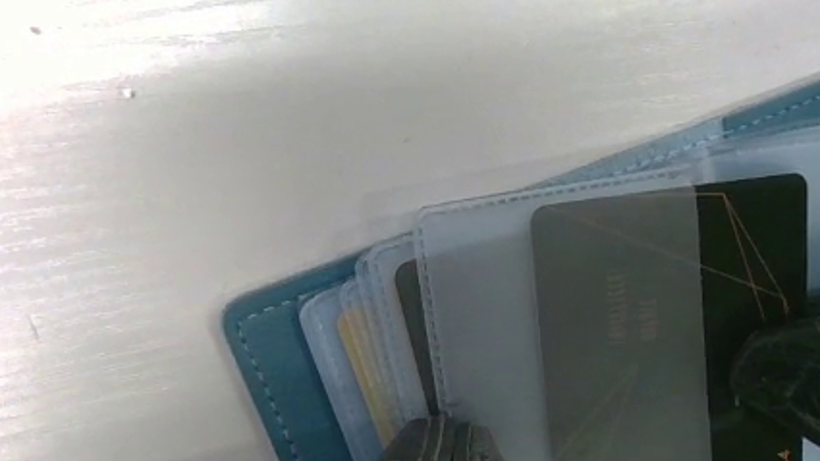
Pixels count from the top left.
Query: in the photo, which way should the gripper shift sideways to get out of the way of the black VIP card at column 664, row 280?
Result: left
Query: Would the fingertips end up beyond the black VIP card if the gripper moved forward exactly 0.01 m? Write 1 for yes and 0 for no.
Result: 0
